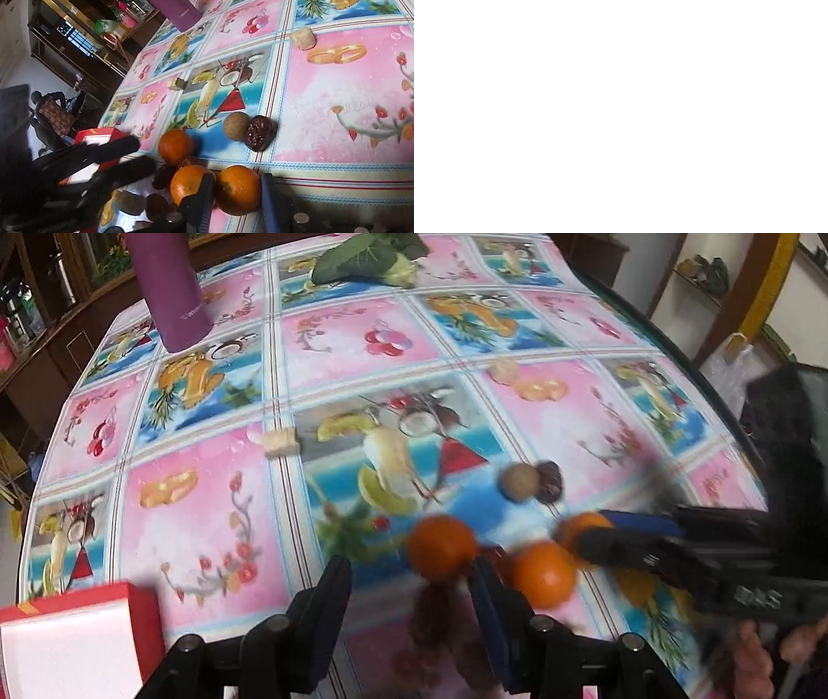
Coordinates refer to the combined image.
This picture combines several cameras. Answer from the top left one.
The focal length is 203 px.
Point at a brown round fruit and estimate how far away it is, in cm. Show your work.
Pixel: (236, 125)
Opposite edges: (230, 139), (240, 112)
Apparent span = sqrt((240 - 230)^2 + (139 - 112)^2) = 29 px
Real span ≈ 2.2 cm
Distance = focal length * real span / apparent span = 203 * 2.2 / 29 = 15.4 cm
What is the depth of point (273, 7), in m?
0.247
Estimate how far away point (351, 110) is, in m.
0.121
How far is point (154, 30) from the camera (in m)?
1.396
